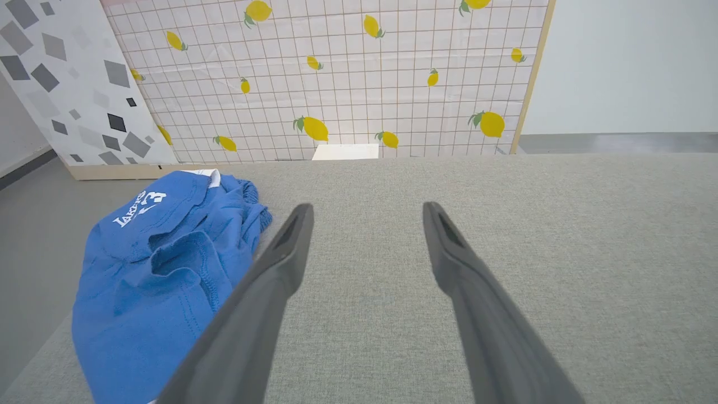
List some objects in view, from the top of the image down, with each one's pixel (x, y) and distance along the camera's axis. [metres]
- lemon print panel: [371, 24]; 0.753 m
- lemon print panel: [173, 40]; 0.808 m
- white diamond-patterned panel: [64, 62]; 0.862 m
- lemon print panel: [491, 124]; 0.891 m
- lemon print panel: [316, 129]; 0.957 m
- lemon print panel: [389, 139]; 0.955 m
- lemon print panel: [227, 143]; 1.021 m
- blue cloth garment: [157, 270]; 0.234 m

